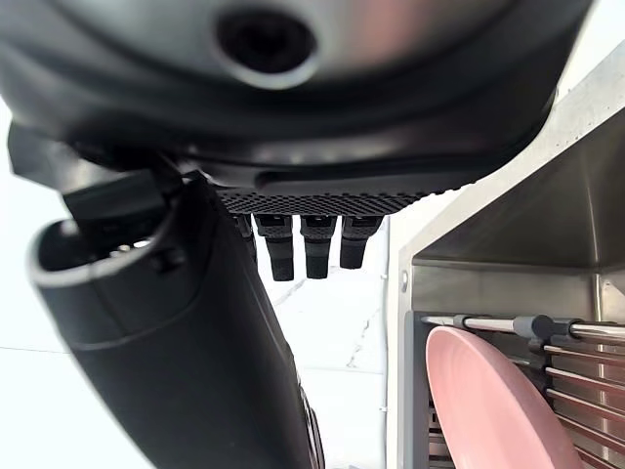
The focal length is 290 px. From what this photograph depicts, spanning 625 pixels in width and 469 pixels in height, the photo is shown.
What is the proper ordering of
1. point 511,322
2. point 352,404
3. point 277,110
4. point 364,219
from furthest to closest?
point 352,404, point 511,322, point 364,219, point 277,110

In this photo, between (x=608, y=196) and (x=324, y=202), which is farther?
(x=608, y=196)

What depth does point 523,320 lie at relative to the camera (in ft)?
0.633

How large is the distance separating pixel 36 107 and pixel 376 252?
0.572 m

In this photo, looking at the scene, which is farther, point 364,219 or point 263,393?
point 364,219

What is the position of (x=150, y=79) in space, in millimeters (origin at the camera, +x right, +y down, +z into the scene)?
(-23, -24, 43)

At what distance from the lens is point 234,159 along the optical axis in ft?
0.184

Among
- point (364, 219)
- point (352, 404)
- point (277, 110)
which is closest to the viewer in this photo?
point (277, 110)

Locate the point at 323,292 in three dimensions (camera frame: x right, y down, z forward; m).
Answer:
(0.026, 0.095, 0.592)

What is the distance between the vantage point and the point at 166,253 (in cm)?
4.9

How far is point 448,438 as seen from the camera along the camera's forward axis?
11.31 inches

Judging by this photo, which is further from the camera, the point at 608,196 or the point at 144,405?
the point at 608,196

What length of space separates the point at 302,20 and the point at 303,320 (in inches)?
22.84

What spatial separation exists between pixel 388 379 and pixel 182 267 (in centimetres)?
60.0

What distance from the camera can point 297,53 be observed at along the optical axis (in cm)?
4.2

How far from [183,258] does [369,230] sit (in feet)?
0.354

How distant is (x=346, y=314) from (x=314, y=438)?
1.637 ft

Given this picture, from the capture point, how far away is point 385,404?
22.12 inches

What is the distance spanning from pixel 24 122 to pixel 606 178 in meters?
0.219

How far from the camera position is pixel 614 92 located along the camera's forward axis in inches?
4.08

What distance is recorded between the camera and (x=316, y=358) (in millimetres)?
581

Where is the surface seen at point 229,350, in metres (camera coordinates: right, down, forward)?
(-0.016, 0.021, 0.059)

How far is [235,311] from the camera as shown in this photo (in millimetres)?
60
